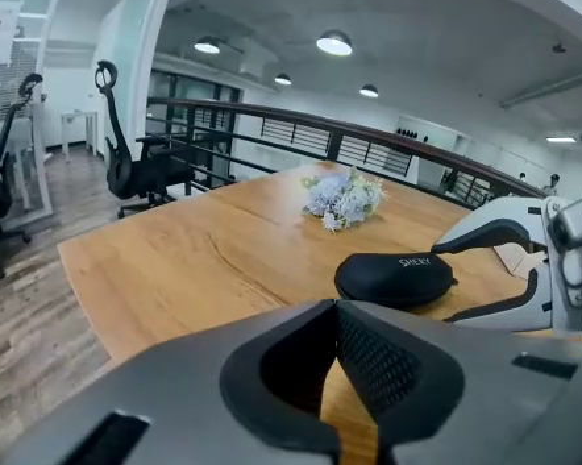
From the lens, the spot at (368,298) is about 7 in away.
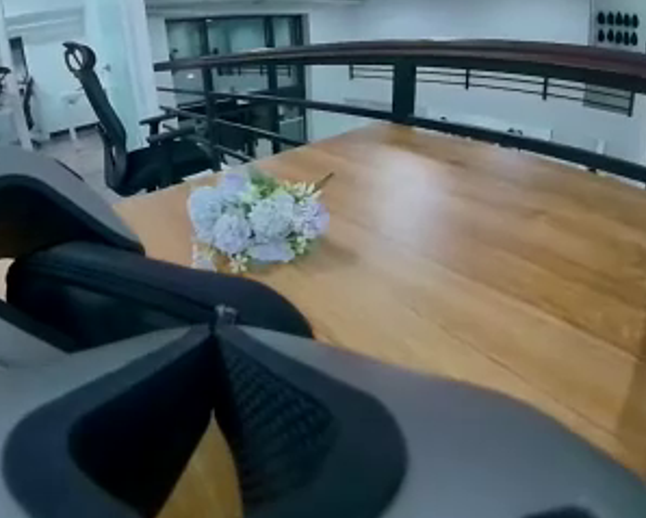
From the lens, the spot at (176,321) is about 5 in away.
